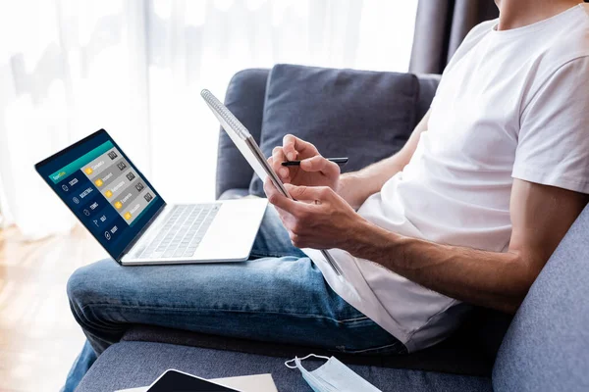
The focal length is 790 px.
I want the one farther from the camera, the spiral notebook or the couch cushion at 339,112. the couch cushion
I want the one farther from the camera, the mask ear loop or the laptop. the laptop
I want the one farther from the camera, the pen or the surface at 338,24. the surface at 338,24
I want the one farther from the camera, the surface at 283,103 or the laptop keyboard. the surface at 283,103
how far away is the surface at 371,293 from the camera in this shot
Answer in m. approximately 1.14 m
